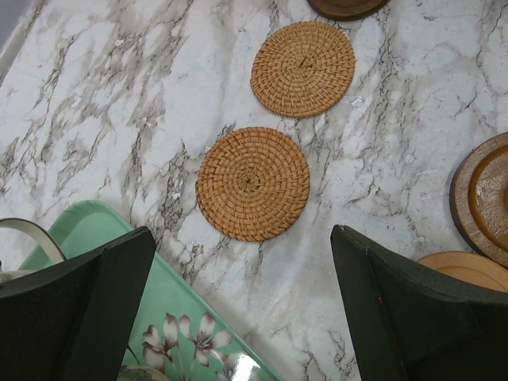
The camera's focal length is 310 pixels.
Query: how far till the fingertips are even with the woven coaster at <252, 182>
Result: Still 11.0 centimetres.
